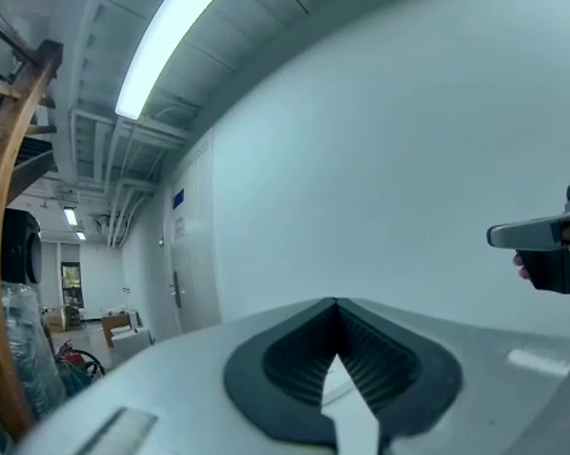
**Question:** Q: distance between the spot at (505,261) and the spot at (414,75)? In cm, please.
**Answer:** 66.0 cm.

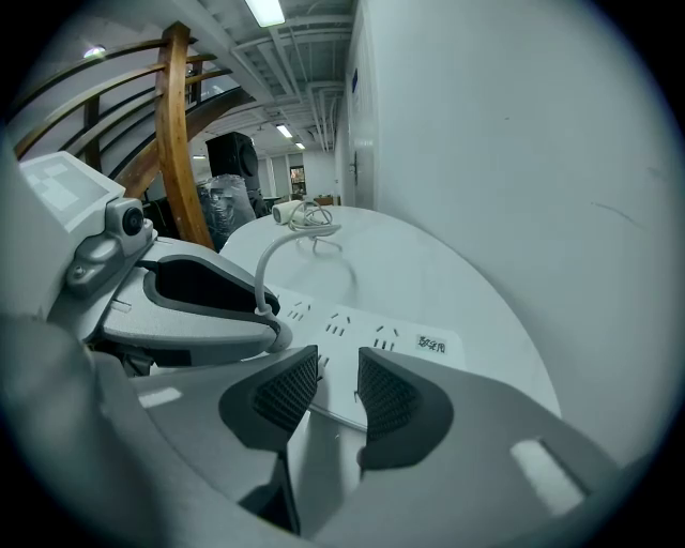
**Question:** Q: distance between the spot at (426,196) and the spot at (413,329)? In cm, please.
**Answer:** 39.2 cm.

